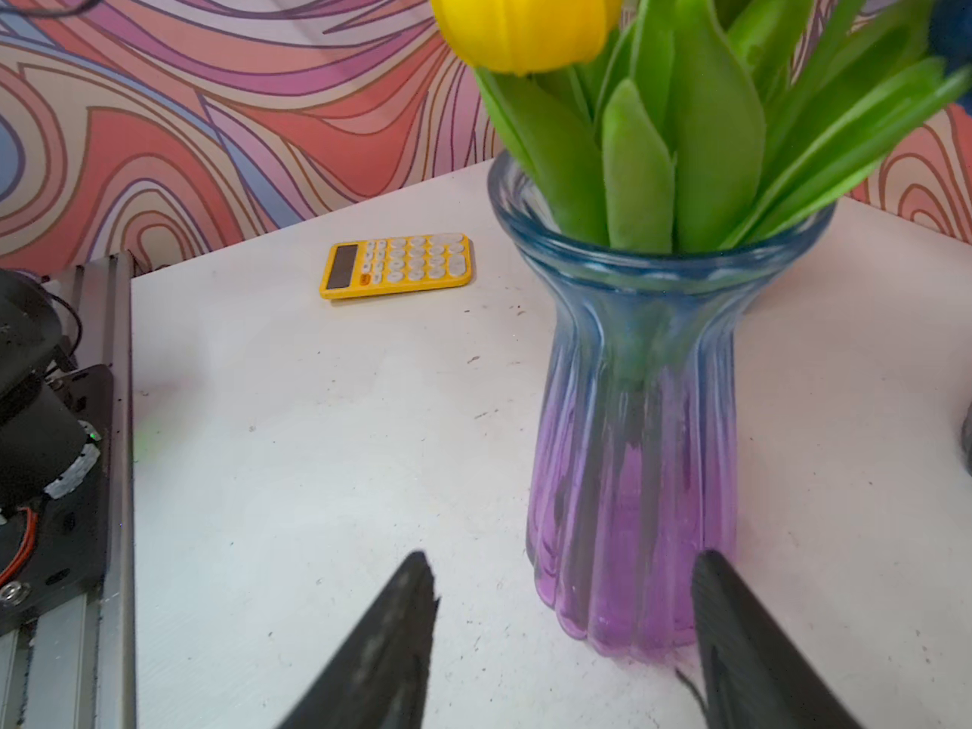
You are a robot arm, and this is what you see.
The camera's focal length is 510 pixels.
Towing the yellow calculator near (400, 263) and the purple vase near (632, 495) away from the lens together, is the purple vase near (632, 495) the trailing one?
A: no B: yes
B
If the arm was aimed at the yellow calculator near (400, 263) but stopped at the purple vase near (632, 495), on which side of its target did it miss, right or left?
A: left B: right
B
With the camera turned upside down around its lens axis, which side of the yellow calculator near (400, 263) would the purple vase near (632, 495) be on, left or right?
A: left B: right
A
Would a depth camera at this viewpoint give the yellow calculator near (400, 263) a greater depth reading than the purple vase near (632, 495)?
A: yes B: no
A
If detections are sorted by top-left-origin y in ascending order, which comes first, the yellow calculator near (400, 263) or the purple vase near (632, 495)?
A: the yellow calculator B: the purple vase
A
